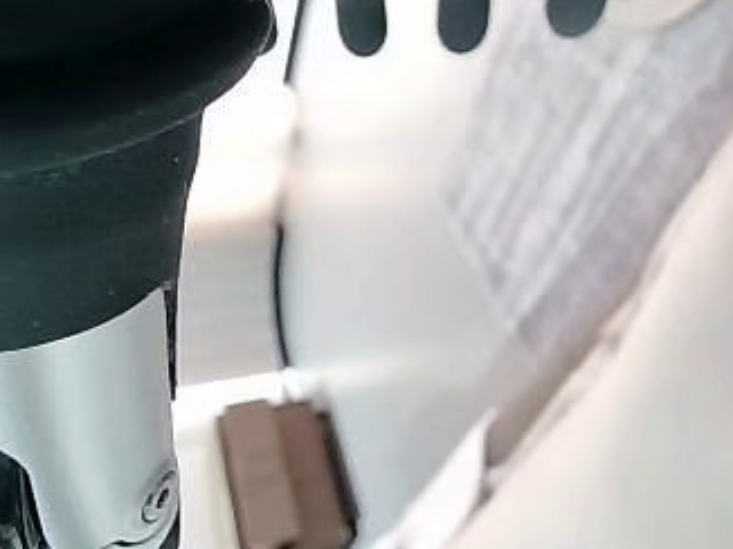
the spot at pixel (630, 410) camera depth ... 48.6cm
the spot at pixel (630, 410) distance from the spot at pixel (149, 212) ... 47.8cm
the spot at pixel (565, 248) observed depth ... 110.9cm
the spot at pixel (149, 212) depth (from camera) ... 6.2cm
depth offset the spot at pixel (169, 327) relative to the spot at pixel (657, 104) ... -82.5cm
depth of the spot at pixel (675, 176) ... 89.1cm
